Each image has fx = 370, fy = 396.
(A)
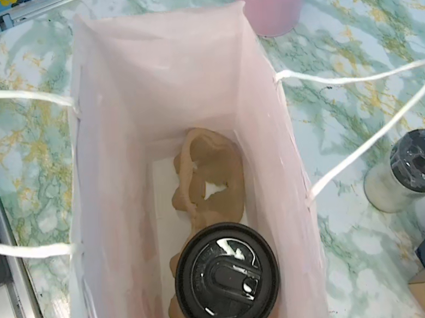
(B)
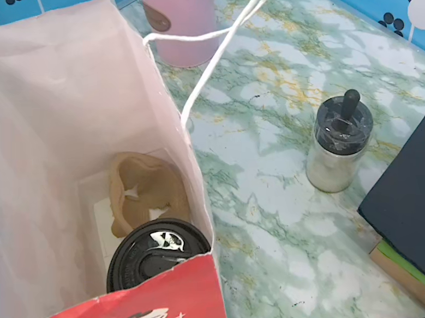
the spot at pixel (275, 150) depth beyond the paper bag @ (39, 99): 0.173 m
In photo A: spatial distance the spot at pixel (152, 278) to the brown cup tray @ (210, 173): 0.136 m
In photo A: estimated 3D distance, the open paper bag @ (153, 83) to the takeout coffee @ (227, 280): 0.168 m
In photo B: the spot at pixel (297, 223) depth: 0.453 m
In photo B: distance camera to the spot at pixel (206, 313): 0.267 m
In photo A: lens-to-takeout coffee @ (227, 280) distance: 0.305 m
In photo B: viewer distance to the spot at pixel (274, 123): 0.530 m
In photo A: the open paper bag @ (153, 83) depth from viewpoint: 0.319 m
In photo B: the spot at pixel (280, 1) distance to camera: 0.661 m
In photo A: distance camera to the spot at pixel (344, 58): 0.537 m
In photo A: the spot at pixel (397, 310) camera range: 0.419 m
